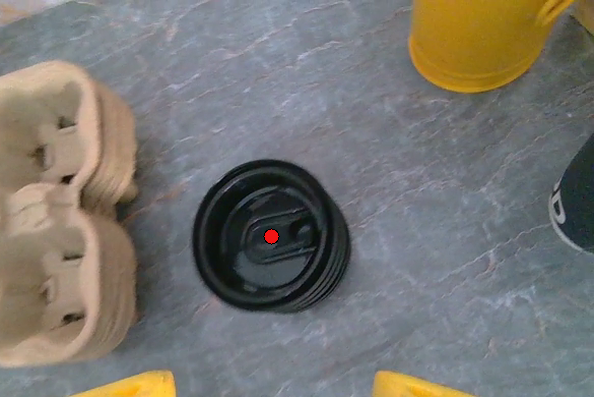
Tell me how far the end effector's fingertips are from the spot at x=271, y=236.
about 16.2 centimetres
